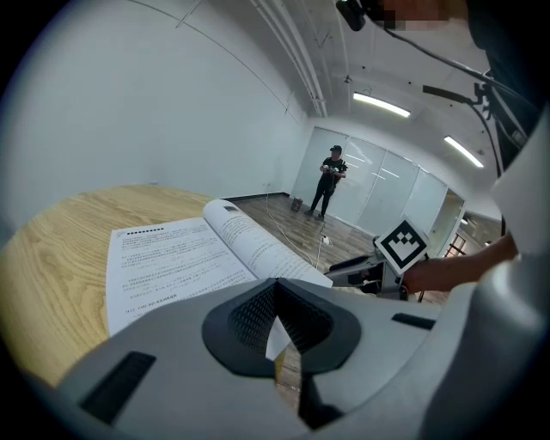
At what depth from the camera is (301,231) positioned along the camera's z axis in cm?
206.9

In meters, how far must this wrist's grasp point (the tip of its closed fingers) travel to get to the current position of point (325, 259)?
1.66

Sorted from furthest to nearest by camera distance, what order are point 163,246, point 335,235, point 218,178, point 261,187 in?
1. point 261,187
2. point 335,235
3. point 218,178
4. point 163,246

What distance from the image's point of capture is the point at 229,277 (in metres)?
0.15

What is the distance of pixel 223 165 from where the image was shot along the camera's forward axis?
1.76 meters

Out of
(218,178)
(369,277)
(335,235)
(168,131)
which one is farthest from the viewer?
(335,235)

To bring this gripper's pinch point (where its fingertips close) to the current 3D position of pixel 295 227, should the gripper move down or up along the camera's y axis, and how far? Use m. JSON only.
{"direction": "down", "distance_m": 0.110}

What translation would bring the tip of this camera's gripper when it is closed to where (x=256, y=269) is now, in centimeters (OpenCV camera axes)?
(-3.3, 1.8, 6.2)

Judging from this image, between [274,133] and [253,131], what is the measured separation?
0.61m

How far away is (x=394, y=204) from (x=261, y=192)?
11.568ft

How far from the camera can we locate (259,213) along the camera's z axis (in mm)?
2162

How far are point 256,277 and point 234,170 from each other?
2086 mm

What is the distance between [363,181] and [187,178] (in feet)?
12.55

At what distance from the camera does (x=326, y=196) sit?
9.396 ft

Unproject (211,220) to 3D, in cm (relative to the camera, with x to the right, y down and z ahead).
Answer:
(-12.1, 0.6, 23.6)

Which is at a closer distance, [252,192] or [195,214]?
[195,214]

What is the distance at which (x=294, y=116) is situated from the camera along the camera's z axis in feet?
8.38

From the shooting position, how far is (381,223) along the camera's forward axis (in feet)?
9.87

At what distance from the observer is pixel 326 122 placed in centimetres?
305.9

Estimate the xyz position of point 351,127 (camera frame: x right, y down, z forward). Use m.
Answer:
(2.092, -2.444, 2.811)

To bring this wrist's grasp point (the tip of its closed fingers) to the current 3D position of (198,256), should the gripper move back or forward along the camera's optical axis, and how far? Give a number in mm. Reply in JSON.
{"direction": "forward", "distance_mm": 53}

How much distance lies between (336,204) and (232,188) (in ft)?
9.23

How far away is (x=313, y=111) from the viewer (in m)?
3.12

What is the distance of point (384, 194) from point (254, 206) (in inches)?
131.53

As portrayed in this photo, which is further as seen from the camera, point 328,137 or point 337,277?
point 328,137

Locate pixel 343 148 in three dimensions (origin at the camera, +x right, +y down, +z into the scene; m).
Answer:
(1.865, -1.890, 3.060)
